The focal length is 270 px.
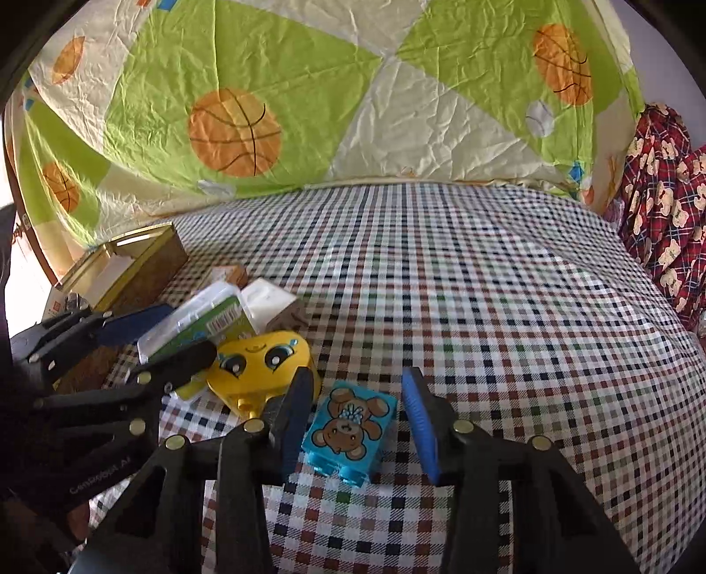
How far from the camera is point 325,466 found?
0.340 ft

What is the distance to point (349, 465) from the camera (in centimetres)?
9.5

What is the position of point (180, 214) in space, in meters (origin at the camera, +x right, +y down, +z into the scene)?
(-0.345, -0.175, 0.429)

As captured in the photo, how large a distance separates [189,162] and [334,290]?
0.361 metres

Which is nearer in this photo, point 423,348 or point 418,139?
point 423,348

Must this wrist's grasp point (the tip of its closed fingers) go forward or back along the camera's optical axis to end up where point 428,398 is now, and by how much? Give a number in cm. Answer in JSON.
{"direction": "back", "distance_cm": 3.6}

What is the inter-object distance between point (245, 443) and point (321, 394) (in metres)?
0.089

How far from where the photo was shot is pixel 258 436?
0.235 feet

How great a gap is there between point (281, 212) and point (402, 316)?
0.257 m

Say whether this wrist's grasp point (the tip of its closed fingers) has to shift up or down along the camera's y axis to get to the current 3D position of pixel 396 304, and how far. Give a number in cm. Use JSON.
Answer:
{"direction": "up", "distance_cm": 3.6}

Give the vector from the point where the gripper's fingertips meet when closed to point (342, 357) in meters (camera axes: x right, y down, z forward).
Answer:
(-0.010, -0.002, 0.045)

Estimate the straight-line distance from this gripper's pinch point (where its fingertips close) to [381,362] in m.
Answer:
0.042

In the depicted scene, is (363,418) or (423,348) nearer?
(363,418)

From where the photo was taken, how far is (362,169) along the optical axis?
0.376 m

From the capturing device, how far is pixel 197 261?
0.291m

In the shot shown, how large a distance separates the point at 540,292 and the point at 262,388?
0.230 metres

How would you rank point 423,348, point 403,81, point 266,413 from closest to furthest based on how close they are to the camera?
1. point 266,413
2. point 423,348
3. point 403,81

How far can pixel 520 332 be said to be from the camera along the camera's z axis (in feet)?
0.566

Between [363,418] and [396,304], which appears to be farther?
[396,304]

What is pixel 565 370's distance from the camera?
143mm

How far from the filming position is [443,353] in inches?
6.64

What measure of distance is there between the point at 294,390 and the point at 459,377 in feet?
0.340

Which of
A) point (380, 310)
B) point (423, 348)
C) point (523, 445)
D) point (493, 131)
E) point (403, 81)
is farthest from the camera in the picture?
point (493, 131)

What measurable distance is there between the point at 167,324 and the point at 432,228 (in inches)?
10.65

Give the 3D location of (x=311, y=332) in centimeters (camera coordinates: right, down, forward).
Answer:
(-3.2, 2.0, 19.2)

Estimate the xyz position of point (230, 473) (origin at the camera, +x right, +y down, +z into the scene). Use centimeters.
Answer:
(-3.3, 4.4, 5.5)

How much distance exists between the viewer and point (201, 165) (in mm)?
347
